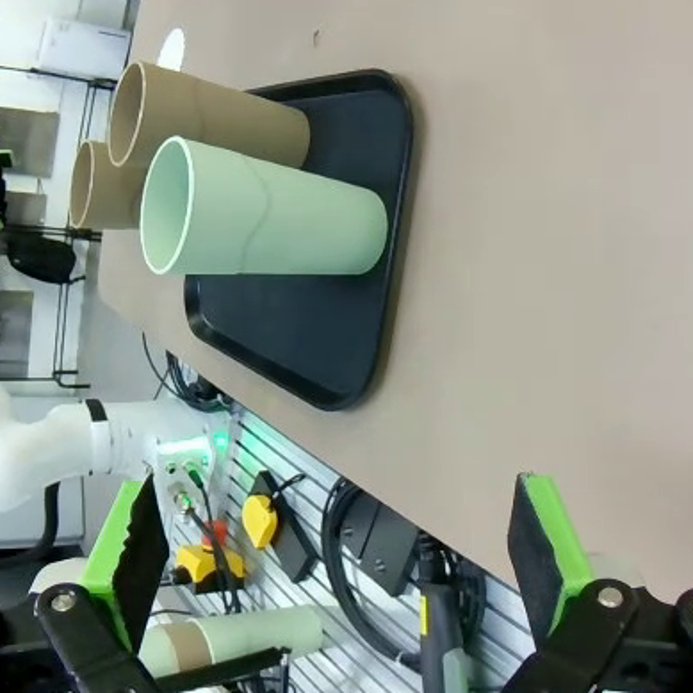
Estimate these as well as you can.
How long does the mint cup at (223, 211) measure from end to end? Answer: I'd put the mint cup at (223, 211) at 0.170m.
